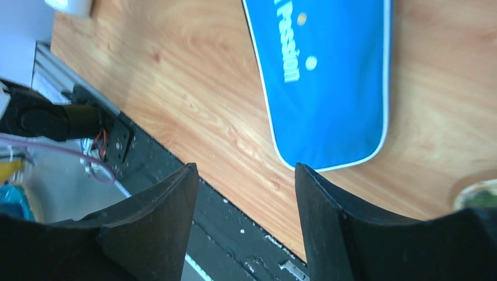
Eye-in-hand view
**how far is the hand from the blue cover at 322,39 at the finger tips
(Unit: m) Leave out the unit.**
0.140

